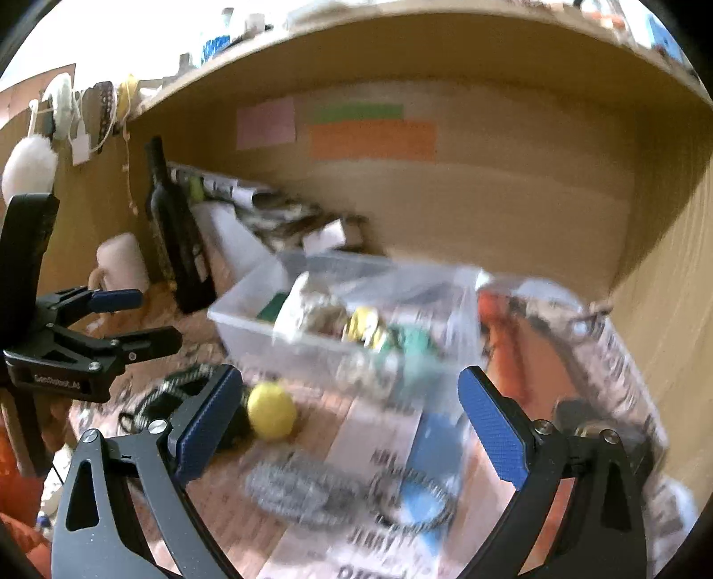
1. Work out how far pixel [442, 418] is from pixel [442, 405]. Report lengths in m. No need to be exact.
Straight line: 0.02 m.
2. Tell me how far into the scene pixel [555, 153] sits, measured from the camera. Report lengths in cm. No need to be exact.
Looks like 25 cm.
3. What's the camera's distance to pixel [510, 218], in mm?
I'd say 333 mm.
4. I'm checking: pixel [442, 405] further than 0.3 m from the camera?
Nope.
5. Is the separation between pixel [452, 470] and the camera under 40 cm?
Yep.
